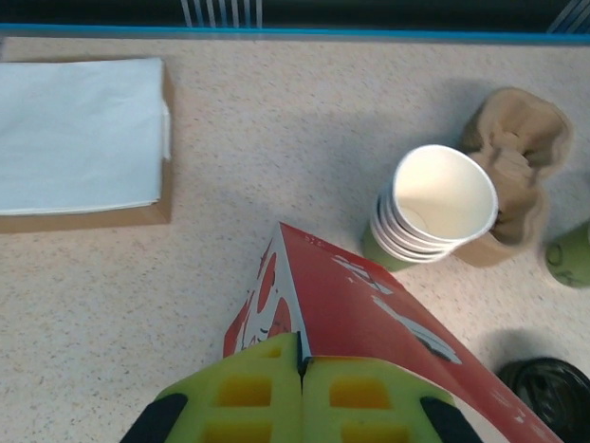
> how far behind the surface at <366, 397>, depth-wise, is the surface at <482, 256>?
Approximately 12.6 in.
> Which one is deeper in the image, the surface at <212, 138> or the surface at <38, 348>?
The surface at <212, 138>.
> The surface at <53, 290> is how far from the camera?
Approximately 16.5 in.
